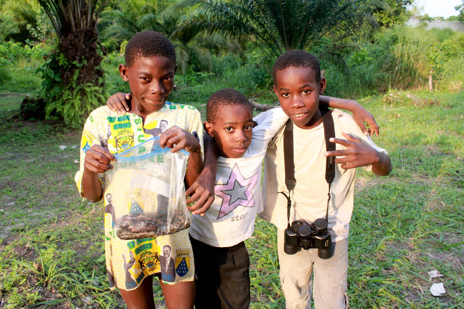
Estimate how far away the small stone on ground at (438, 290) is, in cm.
222.1
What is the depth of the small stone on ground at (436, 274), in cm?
237.7
